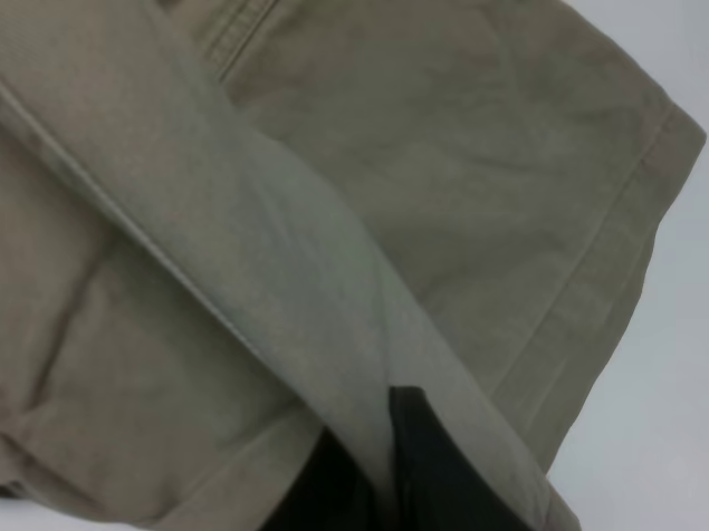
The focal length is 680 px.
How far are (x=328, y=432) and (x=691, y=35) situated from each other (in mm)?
277

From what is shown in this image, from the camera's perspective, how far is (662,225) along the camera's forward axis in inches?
12.04

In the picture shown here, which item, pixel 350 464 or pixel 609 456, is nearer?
pixel 350 464

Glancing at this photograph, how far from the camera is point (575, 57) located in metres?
0.28

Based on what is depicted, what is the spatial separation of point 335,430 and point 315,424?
0.14 m

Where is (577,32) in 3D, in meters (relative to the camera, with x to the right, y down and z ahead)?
(0.092, -0.096, 0.283)

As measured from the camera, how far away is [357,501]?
0.264 ft

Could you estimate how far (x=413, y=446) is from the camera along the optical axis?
0.09 meters

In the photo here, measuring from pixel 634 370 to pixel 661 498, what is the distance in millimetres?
64

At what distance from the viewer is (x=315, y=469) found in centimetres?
8.8

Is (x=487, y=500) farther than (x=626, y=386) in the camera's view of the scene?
No

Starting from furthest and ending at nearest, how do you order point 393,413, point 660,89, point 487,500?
point 660,89 → point 393,413 → point 487,500

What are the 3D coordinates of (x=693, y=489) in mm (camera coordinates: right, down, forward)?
(161, 106, 325)

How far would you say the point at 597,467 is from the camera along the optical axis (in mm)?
309

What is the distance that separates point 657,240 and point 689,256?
0.063ft

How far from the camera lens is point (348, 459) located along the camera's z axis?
0.295ft

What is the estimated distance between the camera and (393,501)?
9.4 cm

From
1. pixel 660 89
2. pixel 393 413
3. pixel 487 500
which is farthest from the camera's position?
pixel 660 89

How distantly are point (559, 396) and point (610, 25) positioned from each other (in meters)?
0.16

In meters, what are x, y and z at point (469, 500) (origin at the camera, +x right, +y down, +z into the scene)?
(0.014, 0.028, 0.081)

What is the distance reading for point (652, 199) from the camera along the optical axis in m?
0.30

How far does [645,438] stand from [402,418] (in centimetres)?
25.4

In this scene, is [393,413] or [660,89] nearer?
[393,413]
